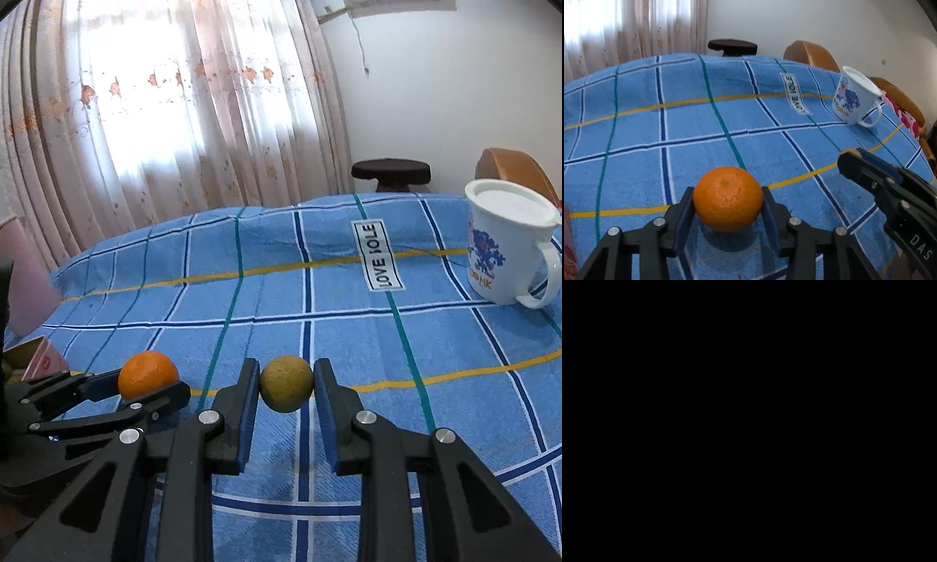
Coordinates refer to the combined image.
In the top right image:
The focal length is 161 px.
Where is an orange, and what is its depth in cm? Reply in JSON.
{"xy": [728, 199], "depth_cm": 9.3}
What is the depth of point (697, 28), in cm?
163.3
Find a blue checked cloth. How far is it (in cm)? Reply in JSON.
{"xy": [693, 120], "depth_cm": 20.9}
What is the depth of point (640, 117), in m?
0.206
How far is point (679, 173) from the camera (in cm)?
15.1
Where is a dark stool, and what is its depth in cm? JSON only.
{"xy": [732, 46], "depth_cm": 155.7}
